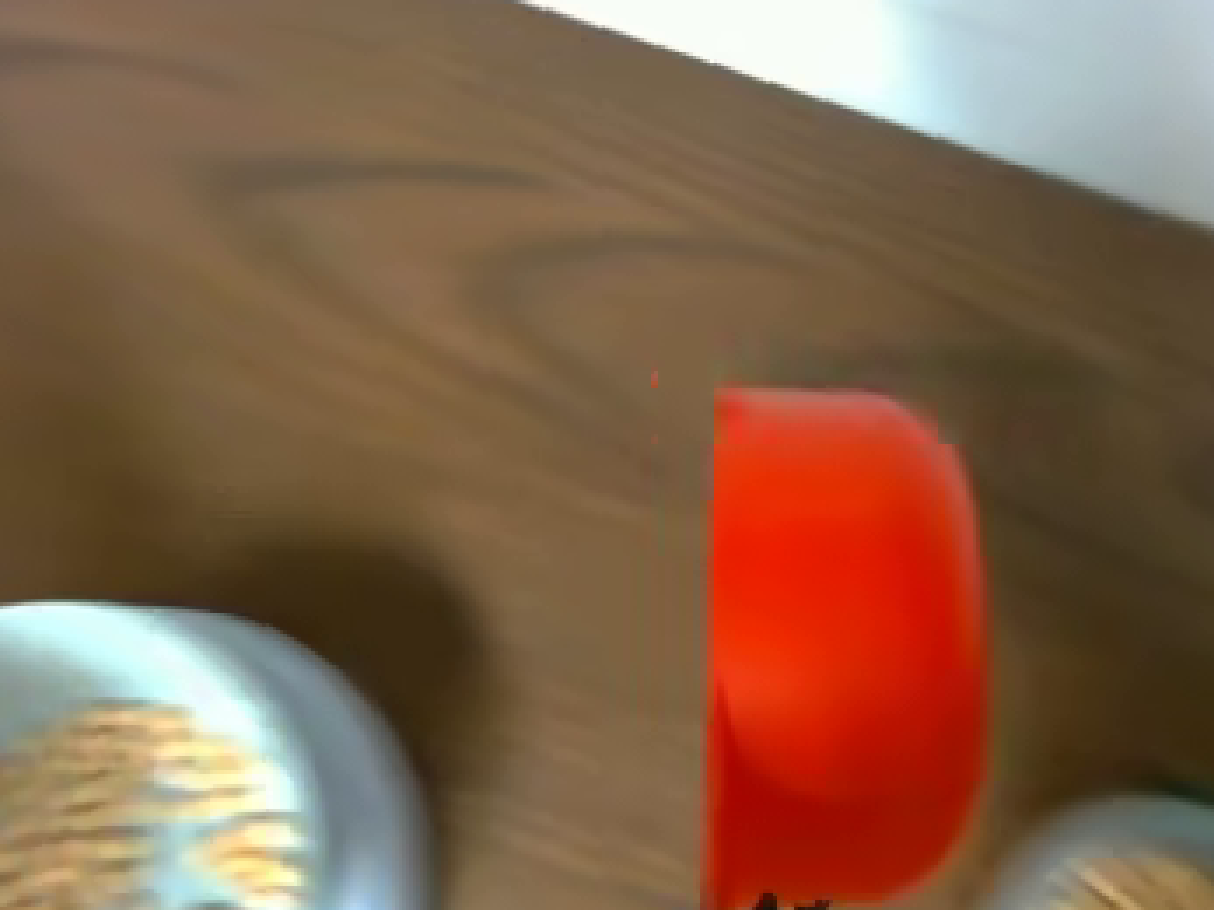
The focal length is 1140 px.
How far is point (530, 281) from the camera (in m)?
0.371
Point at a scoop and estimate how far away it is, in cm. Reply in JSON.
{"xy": [841, 526], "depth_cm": 12.1}
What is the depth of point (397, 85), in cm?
38.6
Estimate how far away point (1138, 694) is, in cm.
35.2
